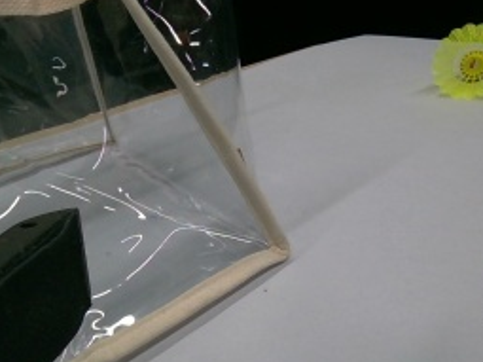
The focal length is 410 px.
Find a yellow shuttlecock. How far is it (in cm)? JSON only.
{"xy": [472, 55], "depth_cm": 38.0}
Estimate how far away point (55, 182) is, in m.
0.320
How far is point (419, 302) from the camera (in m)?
0.184
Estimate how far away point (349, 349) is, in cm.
16.6
